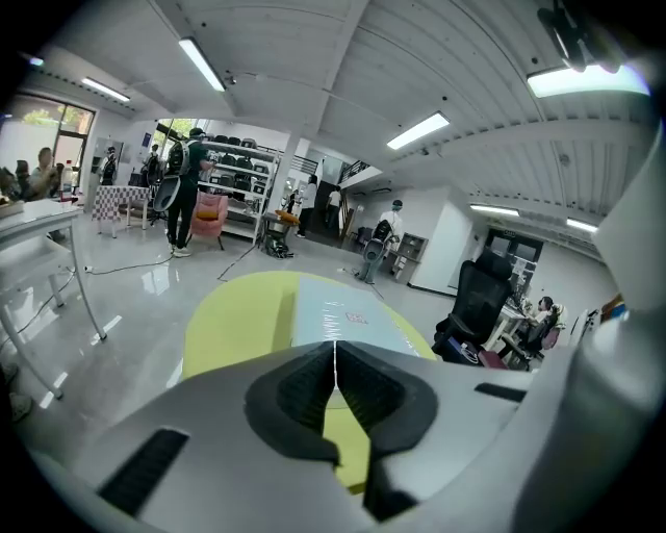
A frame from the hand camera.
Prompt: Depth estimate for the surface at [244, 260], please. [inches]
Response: I'd say 86.6in.

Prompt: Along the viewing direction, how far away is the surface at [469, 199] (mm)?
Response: Depth: 3176mm.

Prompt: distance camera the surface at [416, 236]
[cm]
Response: Close to 374.8cm.

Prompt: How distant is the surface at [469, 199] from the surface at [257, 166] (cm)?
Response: Roughly 517.6cm in a straight line.

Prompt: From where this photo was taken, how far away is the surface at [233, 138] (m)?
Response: 2.360m from the camera.

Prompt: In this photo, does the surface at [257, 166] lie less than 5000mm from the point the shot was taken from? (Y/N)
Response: Y

